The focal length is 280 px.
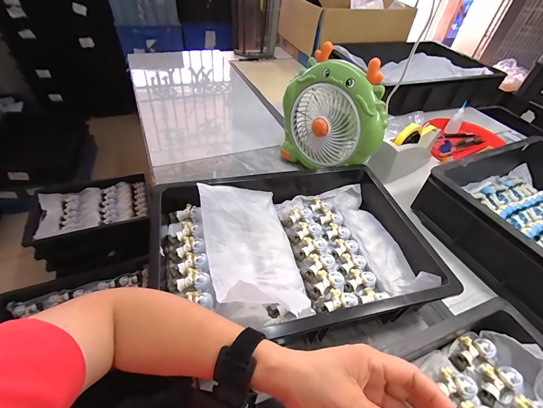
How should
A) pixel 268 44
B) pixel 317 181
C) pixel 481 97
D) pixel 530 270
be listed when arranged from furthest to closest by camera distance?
pixel 268 44 → pixel 481 97 → pixel 317 181 → pixel 530 270

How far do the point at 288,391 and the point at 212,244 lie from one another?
275mm

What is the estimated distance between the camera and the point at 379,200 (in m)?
0.594

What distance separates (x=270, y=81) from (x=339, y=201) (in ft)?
3.417

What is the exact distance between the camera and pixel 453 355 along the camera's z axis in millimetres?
394

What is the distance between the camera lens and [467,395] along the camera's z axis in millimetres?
346

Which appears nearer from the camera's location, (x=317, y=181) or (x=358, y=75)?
(x=358, y=75)

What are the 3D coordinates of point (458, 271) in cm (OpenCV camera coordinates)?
(37.1, 13.5, 54.5)

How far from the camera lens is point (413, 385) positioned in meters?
0.218

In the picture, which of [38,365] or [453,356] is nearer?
[38,365]

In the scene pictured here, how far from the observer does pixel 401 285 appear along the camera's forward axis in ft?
1.536

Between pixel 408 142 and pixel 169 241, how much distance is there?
0.601 meters

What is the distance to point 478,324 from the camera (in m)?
0.406

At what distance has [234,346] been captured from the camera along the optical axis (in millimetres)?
253

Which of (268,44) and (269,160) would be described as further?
(268,44)

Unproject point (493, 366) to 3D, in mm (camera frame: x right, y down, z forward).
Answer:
(309, 225, 383)

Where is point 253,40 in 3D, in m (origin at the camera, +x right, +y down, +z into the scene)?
(-0.158, -1.453, 2.457)

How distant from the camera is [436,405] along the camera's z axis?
0.683 feet

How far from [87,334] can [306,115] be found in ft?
2.132

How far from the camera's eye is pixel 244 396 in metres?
0.250

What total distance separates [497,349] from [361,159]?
0.389m

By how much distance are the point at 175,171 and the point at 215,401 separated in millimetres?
587

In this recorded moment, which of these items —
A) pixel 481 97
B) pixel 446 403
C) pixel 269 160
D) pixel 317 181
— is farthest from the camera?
pixel 481 97
